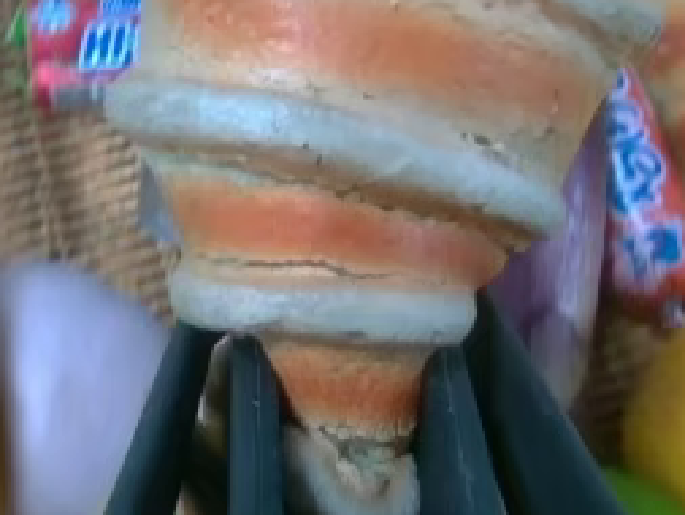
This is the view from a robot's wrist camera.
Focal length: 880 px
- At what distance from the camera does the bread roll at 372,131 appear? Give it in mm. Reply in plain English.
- In this image, the depth of the bread roll at 372,131 is roughly 83 mm.
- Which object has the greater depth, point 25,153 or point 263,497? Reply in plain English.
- Comparing how far point 25,153 and point 263,497 are from the camera, the farther is point 25,153.
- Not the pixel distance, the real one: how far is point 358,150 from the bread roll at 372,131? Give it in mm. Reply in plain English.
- From point 358,150 to the bread roll at 372,131 it is 2 mm.
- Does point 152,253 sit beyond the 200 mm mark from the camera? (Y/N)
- Y
